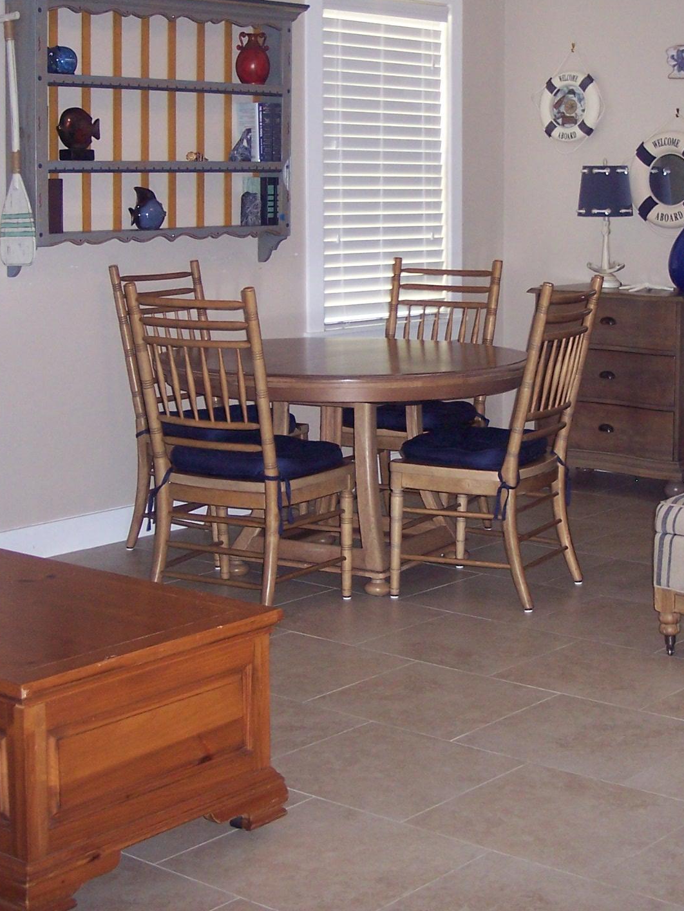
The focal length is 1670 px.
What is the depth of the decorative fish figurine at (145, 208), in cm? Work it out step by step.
Edges: (143, 186), (143, 230)
Physical span ≈ 16.9 cm
Span in pixels = 230 − 186 = 44 px
Distance = focal length × physical span / span in pixels = 1670 × 16.9 / 44 = 641.4 cm
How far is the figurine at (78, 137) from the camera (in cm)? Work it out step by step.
Edges: (78, 106), (78, 161)
Physical span ≈ 19.6 cm
Span in pixels = 161 − 106 = 55 px
Distance = focal length × physical span / span in pixels = 1670 × 19.6 / 55 = 595.1 cm
